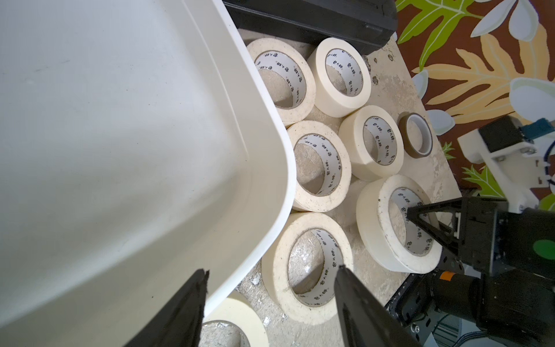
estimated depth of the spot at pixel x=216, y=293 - 13.4 cm
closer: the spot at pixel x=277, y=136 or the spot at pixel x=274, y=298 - the spot at pixel x=277, y=136
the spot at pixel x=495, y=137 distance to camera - 20.3 cm
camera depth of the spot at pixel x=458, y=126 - 49.4 cm
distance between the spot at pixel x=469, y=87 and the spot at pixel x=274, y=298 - 60.0 cm
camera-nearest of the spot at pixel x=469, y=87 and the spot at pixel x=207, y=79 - the spot at pixel x=207, y=79
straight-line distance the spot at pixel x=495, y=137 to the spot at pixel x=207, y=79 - 32.1 cm
